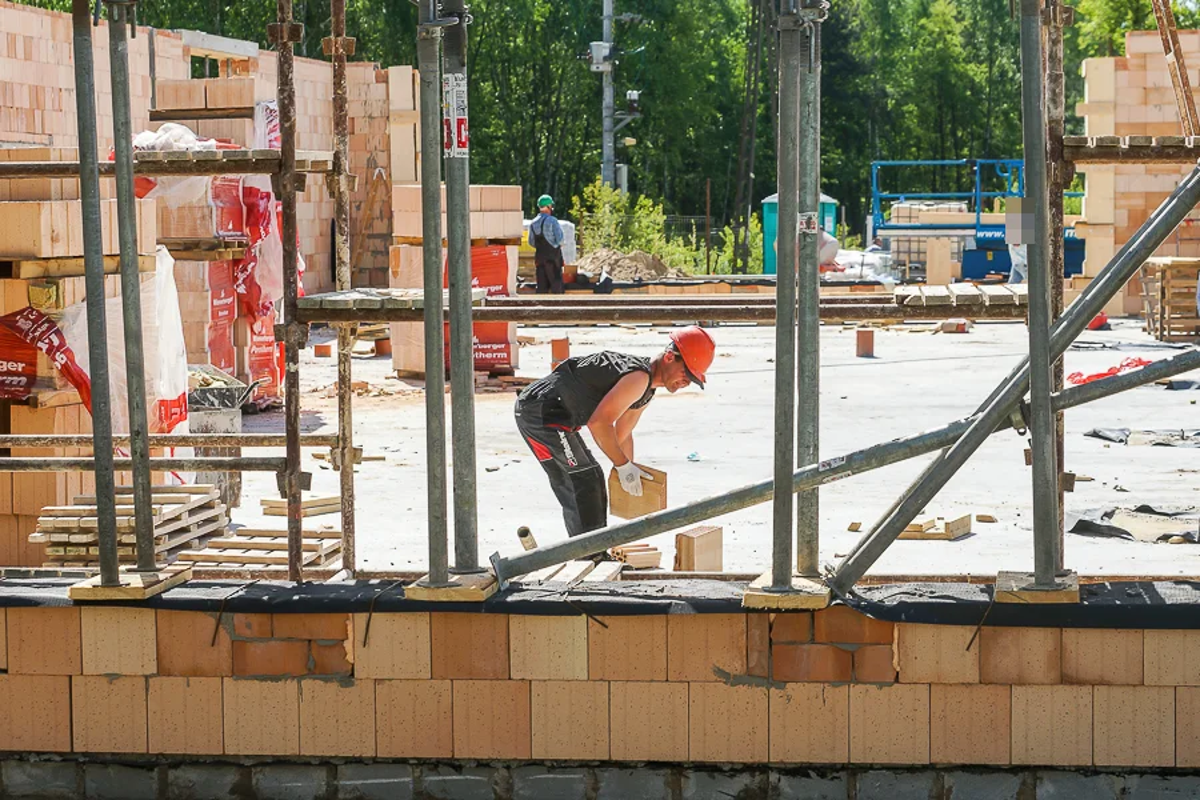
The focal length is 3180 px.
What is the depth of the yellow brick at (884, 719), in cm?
1009.4
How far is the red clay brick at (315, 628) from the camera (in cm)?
1049.2
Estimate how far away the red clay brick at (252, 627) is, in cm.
1052.3
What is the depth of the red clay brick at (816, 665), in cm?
1010.9
